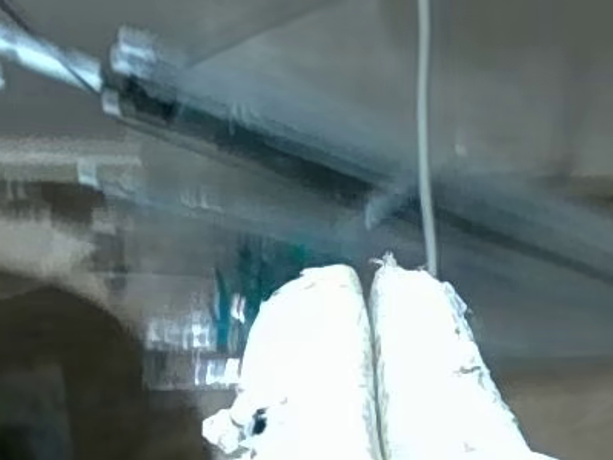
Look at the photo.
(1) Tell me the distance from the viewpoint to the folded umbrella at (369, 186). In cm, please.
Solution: 71.6 cm
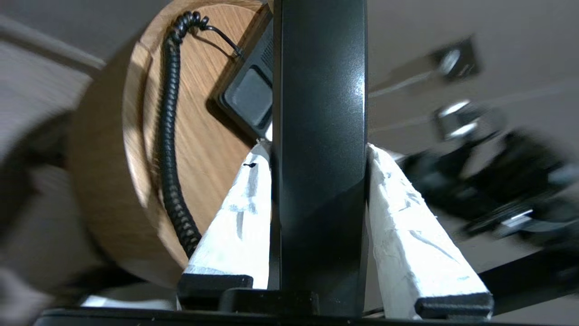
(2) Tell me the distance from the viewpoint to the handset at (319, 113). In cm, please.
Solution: 12.1 cm
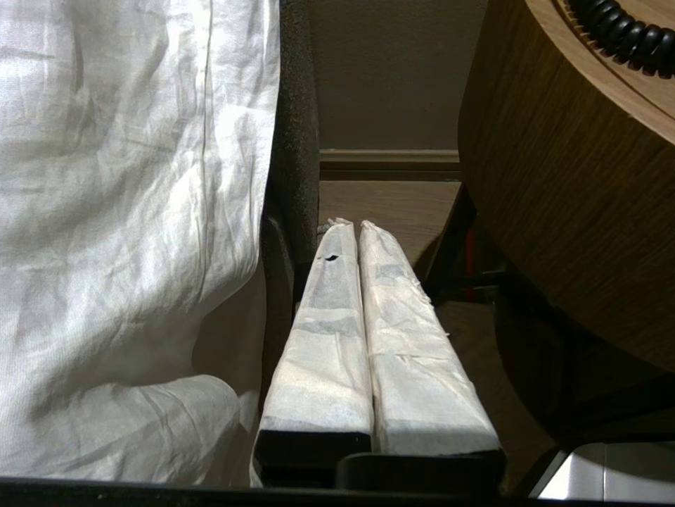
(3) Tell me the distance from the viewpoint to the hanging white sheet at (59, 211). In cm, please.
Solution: 16.1 cm
